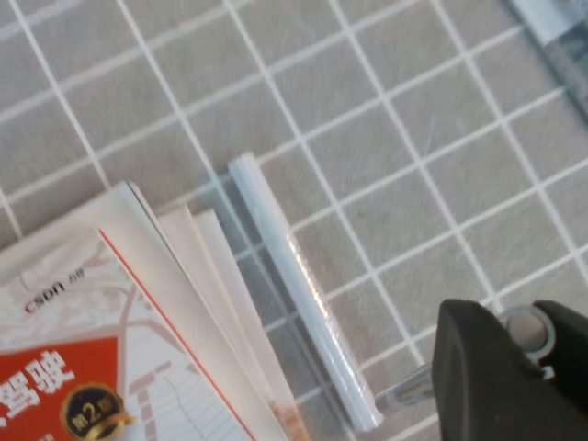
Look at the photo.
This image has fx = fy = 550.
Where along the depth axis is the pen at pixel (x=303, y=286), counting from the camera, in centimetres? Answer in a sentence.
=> From the look of it, the pen at pixel (x=303, y=286) is 26.8 cm from the camera.
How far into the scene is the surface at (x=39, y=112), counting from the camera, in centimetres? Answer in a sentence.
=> From the lens, the surface at (x=39, y=112) is about 27.9 cm away.
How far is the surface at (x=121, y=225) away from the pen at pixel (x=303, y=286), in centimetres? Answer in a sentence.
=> The straight-line distance between the surface at (x=121, y=225) and the pen at pixel (x=303, y=286) is 8.9 cm.
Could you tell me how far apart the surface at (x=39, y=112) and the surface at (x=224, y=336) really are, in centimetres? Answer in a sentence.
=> The surface at (x=39, y=112) and the surface at (x=224, y=336) are 14.5 cm apart.
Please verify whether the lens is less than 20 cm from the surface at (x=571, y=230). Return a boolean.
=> false
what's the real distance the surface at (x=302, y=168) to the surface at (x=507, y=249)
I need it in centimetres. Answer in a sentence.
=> Going straight from the surface at (x=302, y=168) to the surface at (x=507, y=249) covers 11.0 cm.
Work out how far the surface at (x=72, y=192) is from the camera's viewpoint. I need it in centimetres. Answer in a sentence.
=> The surface at (x=72, y=192) has a depth from the camera of 27.6 cm.
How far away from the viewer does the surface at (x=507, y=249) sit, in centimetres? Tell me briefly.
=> The camera depth at the surface at (x=507, y=249) is 28.0 cm.
